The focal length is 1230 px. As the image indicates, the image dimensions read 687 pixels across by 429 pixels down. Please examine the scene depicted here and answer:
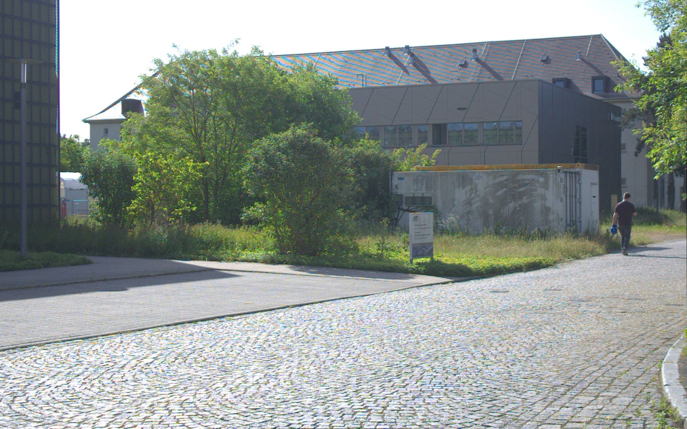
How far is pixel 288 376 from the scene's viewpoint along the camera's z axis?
34.1ft

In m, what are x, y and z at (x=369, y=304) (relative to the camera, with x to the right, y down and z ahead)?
(0.41, 1.37, 17.99)

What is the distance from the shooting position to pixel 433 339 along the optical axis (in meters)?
13.2

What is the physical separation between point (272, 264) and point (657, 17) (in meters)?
11.7

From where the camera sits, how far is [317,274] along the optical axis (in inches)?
951

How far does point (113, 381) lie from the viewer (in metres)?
10.0

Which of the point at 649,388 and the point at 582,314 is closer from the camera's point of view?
the point at 649,388

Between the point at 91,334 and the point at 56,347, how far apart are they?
1128 mm

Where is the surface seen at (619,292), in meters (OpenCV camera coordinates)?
(4.72, 1.39, 20.76)

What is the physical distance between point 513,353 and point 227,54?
3250 centimetres

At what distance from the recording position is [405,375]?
34.2ft

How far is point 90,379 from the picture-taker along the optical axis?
10.1 m

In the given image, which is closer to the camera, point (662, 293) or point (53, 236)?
point (662, 293)

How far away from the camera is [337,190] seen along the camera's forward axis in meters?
28.0

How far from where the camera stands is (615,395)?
31.1 feet

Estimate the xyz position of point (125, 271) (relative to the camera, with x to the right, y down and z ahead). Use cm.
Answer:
(-411, 116, 2329)

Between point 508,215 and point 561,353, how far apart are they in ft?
93.5

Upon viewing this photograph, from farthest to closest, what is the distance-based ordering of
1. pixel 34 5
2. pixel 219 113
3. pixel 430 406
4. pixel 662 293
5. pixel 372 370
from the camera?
pixel 219 113, pixel 34 5, pixel 662 293, pixel 372 370, pixel 430 406

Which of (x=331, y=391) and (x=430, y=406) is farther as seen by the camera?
(x=331, y=391)

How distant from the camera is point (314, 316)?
16149 millimetres

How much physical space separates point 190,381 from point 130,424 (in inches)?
75.8

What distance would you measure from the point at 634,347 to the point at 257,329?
4.39 meters

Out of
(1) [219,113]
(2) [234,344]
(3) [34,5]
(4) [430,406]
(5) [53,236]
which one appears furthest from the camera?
(1) [219,113]
